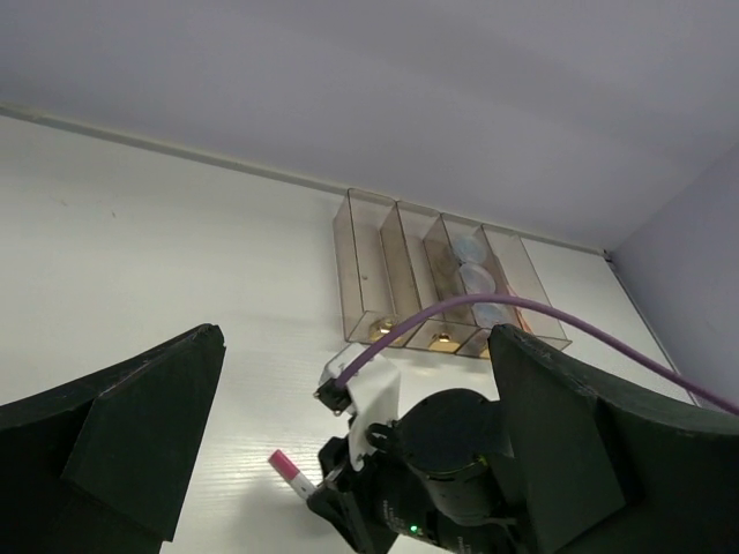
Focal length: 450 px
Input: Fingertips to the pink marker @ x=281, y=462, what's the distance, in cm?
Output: 31.9 centimeters
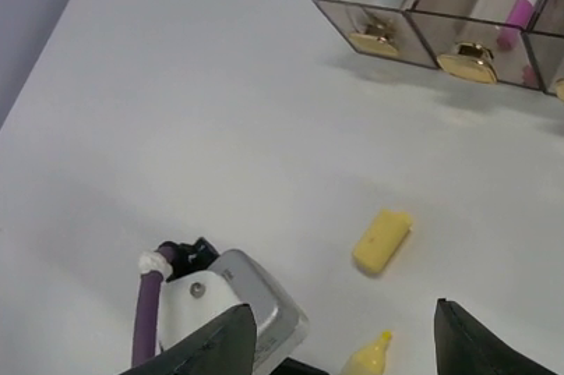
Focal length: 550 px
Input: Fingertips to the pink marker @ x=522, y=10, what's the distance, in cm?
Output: 29.9 centimeters
